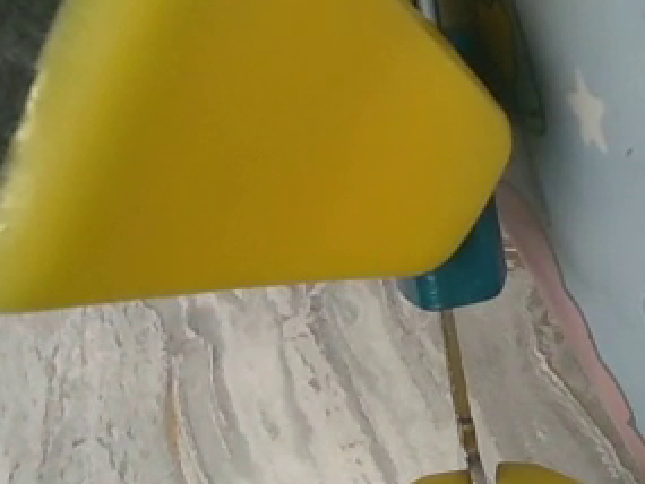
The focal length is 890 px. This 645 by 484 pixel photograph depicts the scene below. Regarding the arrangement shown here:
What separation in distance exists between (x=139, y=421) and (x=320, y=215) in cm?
14.5

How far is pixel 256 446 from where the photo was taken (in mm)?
182

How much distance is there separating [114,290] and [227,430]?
0.132 m

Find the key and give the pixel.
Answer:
(465,410)

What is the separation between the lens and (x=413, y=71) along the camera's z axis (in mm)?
63

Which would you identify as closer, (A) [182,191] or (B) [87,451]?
(A) [182,191]

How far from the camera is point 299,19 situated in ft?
0.185

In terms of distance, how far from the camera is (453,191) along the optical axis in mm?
72

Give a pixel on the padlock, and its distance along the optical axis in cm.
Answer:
(460,274), 7.9 cm

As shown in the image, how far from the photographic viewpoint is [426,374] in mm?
167

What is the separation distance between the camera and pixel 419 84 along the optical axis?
0.212 feet

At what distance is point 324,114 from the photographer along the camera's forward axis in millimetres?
61

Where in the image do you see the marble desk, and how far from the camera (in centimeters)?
(89, 478), 20.1 centimeters

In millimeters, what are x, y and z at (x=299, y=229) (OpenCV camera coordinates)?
(-1, -1, 65)

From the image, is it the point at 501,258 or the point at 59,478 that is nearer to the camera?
the point at 501,258

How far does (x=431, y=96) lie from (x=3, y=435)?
0.591ft

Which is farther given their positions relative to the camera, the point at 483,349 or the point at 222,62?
the point at 483,349

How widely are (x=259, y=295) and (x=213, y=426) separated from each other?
28 mm

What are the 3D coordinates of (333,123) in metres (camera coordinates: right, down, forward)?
(0.001, -0.008, 0.062)

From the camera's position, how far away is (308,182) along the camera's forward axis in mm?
64
